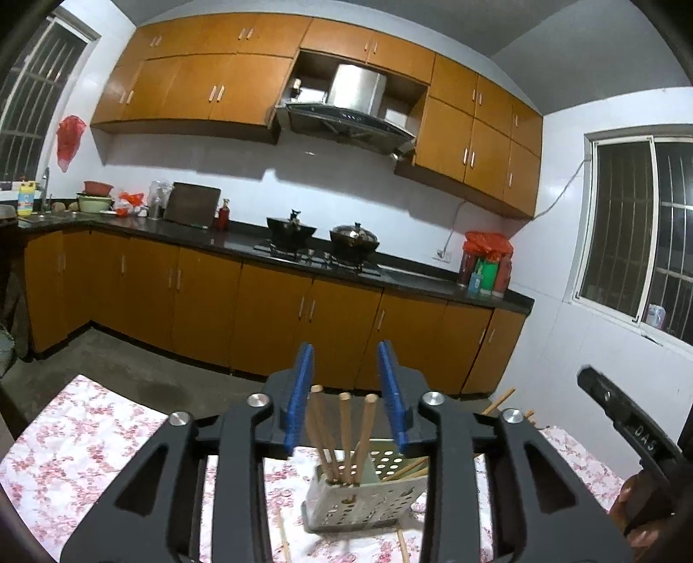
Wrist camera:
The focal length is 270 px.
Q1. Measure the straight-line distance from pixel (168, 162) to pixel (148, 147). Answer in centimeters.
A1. 29.3

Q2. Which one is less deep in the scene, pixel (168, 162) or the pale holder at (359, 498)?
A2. pale holder at (359, 498)

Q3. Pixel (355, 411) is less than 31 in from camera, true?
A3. No

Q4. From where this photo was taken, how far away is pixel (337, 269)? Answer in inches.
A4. 56.5

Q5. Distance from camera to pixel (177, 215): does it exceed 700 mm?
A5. Yes

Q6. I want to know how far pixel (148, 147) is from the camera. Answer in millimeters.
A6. 1549

